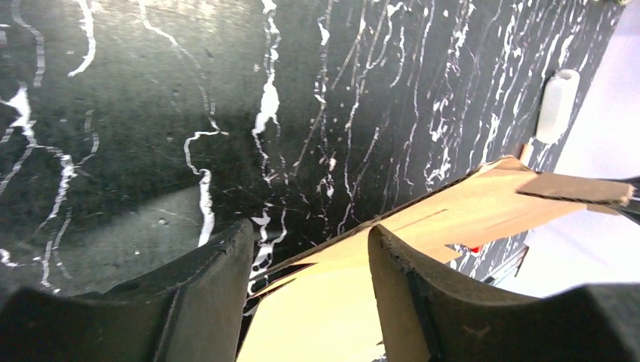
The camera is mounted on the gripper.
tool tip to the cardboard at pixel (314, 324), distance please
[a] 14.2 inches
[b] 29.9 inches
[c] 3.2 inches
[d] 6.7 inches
[d]
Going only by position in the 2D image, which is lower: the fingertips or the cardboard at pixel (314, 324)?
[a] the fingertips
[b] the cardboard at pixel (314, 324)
[b]
